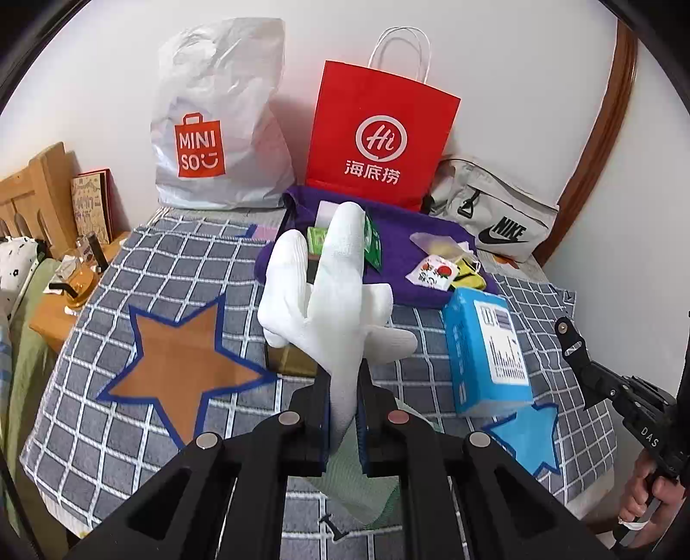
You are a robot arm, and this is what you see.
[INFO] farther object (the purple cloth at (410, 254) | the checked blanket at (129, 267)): The purple cloth.
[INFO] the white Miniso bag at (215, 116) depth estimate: 25.9cm.
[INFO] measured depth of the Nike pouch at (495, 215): 45.1cm.
